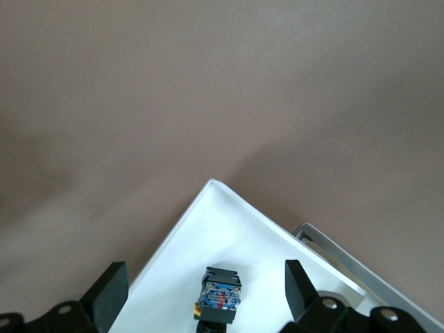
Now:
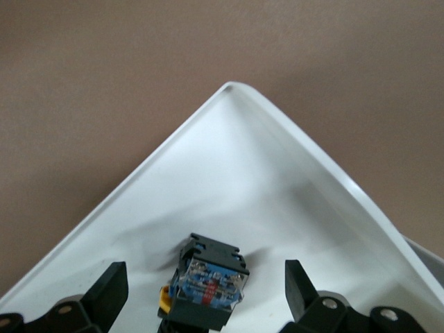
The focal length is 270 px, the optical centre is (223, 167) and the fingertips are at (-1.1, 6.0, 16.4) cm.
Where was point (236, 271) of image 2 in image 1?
[234, 285]
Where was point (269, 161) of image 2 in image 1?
[245, 219]
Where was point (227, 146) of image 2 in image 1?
[218, 213]
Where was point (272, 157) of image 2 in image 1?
[246, 216]
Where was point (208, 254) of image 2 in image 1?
[217, 277]
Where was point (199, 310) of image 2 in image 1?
[217, 311]
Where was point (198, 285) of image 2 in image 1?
[213, 297]
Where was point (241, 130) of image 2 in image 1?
[224, 203]
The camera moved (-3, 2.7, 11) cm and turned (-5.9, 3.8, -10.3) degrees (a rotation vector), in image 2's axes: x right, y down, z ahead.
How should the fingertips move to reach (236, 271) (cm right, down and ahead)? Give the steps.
Match in image 1: (234, 285)
Lens distortion: small
With the camera's turn undone = (234, 285) rotated by (5.9, -3.8, 10.3) degrees = (198, 252)
Parallax in x = 198 - 236 = -38 px
Pixels from centre = 198 - 223 = -25 px
Depth = (focal length * move right - pixels from centre * move ahead) / parallax = (270 * (-3) - (-25) * 11) / (-38) = (-810 - (-275)) / (-38) = -535 / (-38) = 14.1 cm
Right of the camera = (x - centre x) * depth / focal length = (236 - 223) * 14.1 / 270 = 0.7 cm
Down from the camera = (y - centre y) * depth / focal length = (271 - 167) * 14.1 / 270 = 5.4 cm
Offset = (right, down, depth) - fingertips = (0.7, 5.4, 14.1) - (-1.1, 6.0, 16.4) = (1.8, -0.6, -2.3) cm
Between the fingers? yes
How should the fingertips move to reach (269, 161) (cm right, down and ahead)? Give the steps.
Match in image 1: (245, 219)
Lens distortion: small
With the camera's turn undone = (245, 219) rotated by (5.9, -3.8, 10.3) degrees = (220, 192)
Parallax in x = 220 - 269 = -49 px
Pixels from centre = 220 - 223 = -3 px
Depth = (focal length * move right - pixels from centre * move ahead) / parallax = (270 * (-3) - (-3) * 11) / (-49) = (-810 - (-33)) / (-49) = -777 / (-49) = 15.9 cm
Right of the camera = (x - centre x) * depth / focal length = (269 - 223) * 15.9 / 270 = 2.7 cm
Down from the camera = (y - centre y) * depth / focal length = (161 - 167) * 15.9 / 270 = -0.4 cm
Offset = (right, down, depth) - fingertips = (2.7, -0.4, 15.9) - (-1.1, 6.0, 16.4) = (3.8, -6.4, -0.5) cm
Between the fingers? no
